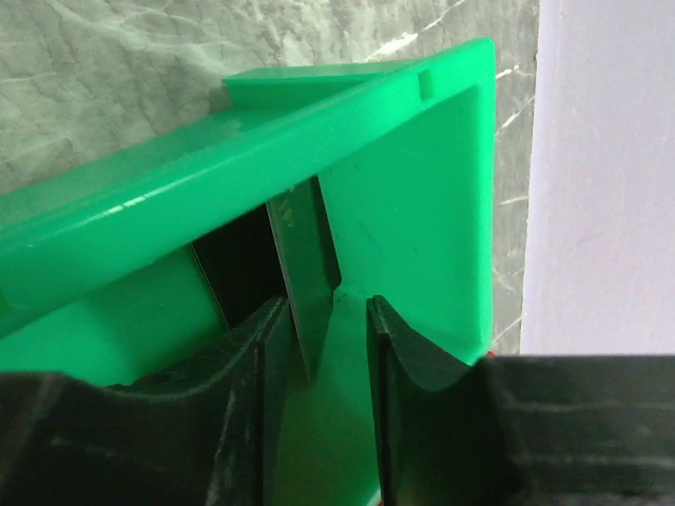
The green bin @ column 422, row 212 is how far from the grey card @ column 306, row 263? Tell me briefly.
Just about 5.9 centimetres.
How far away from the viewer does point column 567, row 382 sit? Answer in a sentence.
The depth is 3.3 centimetres.
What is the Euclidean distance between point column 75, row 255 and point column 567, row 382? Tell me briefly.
Approximately 5.4 centimetres.
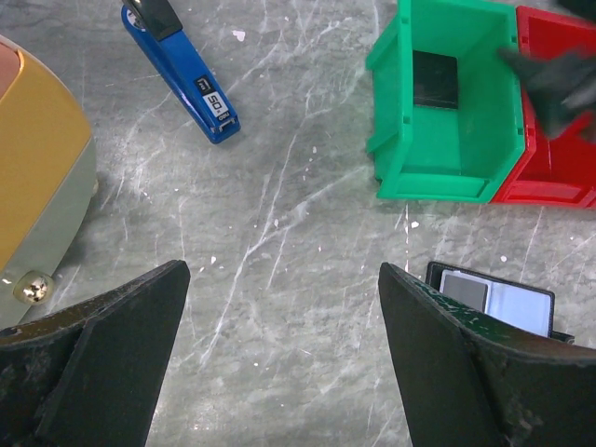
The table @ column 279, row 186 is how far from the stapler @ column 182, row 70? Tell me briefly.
Just about 13.1 centimetres.
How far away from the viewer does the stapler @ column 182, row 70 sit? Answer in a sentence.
The depth is 30.0 centimetres.
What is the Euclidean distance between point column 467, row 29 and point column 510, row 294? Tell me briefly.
Approximately 27.4 centimetres.
